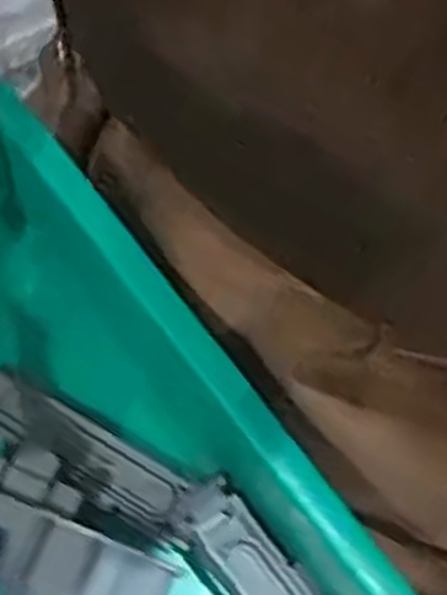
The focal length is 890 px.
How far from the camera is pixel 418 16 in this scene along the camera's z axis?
0.715 feet

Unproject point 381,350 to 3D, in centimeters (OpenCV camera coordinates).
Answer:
(6.4, 2.2, 36.7)

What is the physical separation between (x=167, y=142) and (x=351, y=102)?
0.271 ft

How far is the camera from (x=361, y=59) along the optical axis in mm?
238

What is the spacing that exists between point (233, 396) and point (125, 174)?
11.3cm

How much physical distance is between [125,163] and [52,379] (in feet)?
0.34

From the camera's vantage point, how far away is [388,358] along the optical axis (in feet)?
1.21

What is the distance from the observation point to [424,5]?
8.45 inches

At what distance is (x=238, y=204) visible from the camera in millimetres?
331

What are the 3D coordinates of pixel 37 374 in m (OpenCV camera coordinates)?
(-0.086, 0.036, 0.405)

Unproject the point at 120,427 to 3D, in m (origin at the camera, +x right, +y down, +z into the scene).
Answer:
(-0.047, 0.060, 0.402)

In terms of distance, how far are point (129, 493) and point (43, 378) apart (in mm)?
69

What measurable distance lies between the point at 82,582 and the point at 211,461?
79 mm

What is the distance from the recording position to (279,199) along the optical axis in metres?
0.33

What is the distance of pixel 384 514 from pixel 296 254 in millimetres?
125

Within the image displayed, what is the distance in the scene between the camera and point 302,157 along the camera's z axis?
32.4 cm

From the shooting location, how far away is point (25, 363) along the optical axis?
1.328ft

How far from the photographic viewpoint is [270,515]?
1.195 ft
